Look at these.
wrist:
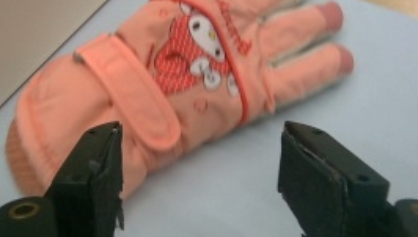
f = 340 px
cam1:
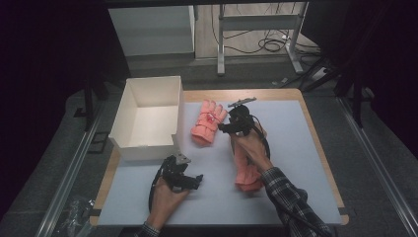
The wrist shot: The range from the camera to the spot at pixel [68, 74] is 17 cm.
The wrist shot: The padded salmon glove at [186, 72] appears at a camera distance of 17 cm.
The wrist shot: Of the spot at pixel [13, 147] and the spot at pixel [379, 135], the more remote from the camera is the spot at pixel [379, 135].
